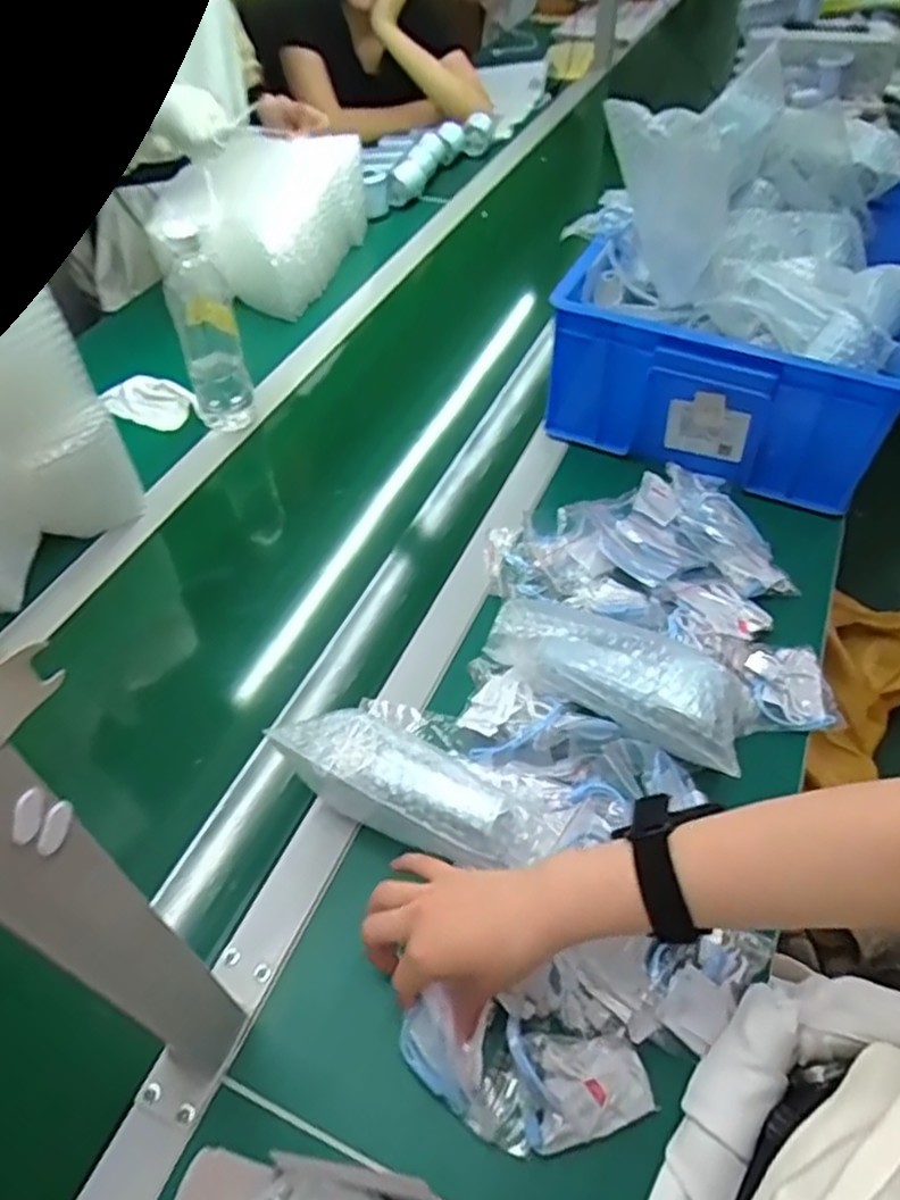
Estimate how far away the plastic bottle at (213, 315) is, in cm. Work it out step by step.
Edge pixels: (177, 225), (237, 431)
True size ≈ 23.1 cm
Size in the image = √((237 − 177)² + (431 − 225)²) = 215 px
Focal length ≈ 760 px
Distance from the camera = focal length × true size ÷ size in the image = 760 × 23.1 ÷ 215 = 81.7 cm
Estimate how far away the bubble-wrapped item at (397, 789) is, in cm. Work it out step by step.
Edge pixels: (276, 728), (549, 853)
True size ≈ 21.1 cm
Size in the image = √((549 − 276)² + (853 − 728)²) = 300 px
Distance from the camera = focal length × true size ÷ size in the image = 760 × 21.1 ÷ 300 = 53.5 cm
